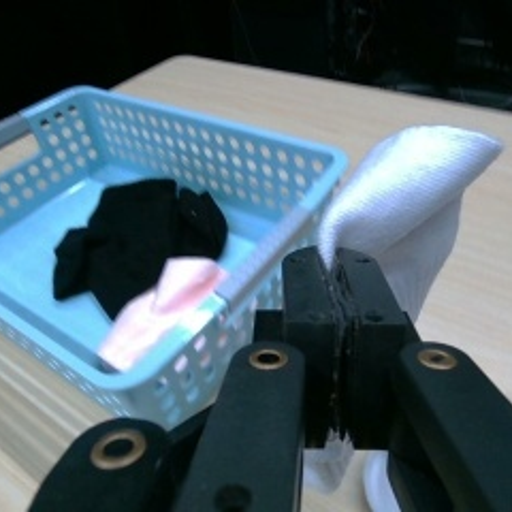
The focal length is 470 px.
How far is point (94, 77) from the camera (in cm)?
148.0
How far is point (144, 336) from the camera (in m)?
0.295
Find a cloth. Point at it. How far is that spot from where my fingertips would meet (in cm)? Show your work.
Where the fingertips would meet: pixel (321, 282), depth ≈ 11.2 cm
Cloth: pixel (154, 222), depth ≈ 36.9 cm
Forward = object depth − fingertip depth = 36.9 − 11.2 = 25.7 cm
Right of the fingertips ≈ -11.2 cm
Down from the fingertips ≈ -3.2 cm
Total distance = √(forward² + right² + down²) = √(25.7² + (-11.2)² + (-3.2)²) = 28.2 cm
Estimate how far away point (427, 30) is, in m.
1.572
